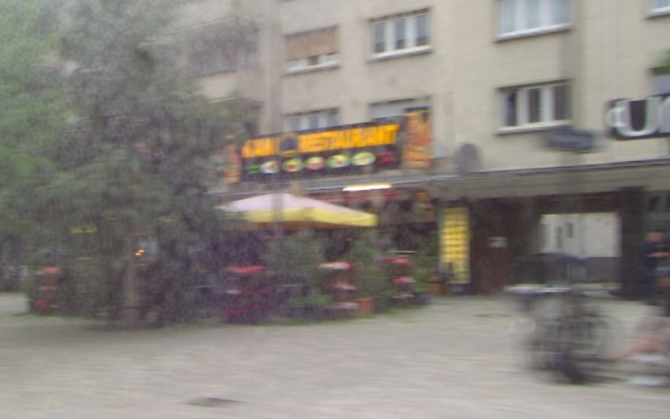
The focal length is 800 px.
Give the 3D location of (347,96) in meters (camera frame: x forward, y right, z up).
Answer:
(28.21, 0.34, 3.77)

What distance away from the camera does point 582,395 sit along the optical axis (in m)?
8.92

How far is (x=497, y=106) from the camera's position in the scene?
2592 centimetres

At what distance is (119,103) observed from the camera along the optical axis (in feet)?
51.2

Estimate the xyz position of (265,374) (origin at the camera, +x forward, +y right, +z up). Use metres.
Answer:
(10.77, -0.96, -2.17)

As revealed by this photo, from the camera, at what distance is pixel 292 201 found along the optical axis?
2131 cm

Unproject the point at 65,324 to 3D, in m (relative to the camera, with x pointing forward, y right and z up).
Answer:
(18.60, -6.57, -2.69)

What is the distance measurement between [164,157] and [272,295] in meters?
4.93

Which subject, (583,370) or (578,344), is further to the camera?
(578,344)

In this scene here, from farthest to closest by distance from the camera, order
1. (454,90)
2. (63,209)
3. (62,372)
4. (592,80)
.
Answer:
(454,90)
(592,80)
(63,209)
(62,372)

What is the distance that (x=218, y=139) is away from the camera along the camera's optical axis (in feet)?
62.9

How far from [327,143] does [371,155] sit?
1.56 metres

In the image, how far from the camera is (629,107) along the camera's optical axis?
71.9ft

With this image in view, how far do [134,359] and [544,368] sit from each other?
615cm

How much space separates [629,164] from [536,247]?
1122 cm

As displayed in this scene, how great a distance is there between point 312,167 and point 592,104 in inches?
336

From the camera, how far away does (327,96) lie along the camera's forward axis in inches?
1122

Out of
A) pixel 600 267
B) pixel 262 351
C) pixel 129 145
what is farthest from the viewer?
pixel 600 267

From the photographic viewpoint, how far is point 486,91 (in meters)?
26.1

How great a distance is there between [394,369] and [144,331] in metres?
7.32

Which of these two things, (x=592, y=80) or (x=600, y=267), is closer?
(x=592, y=80)

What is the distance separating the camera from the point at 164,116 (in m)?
16.0

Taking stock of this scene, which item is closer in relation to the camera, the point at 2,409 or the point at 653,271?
the point at 2,409
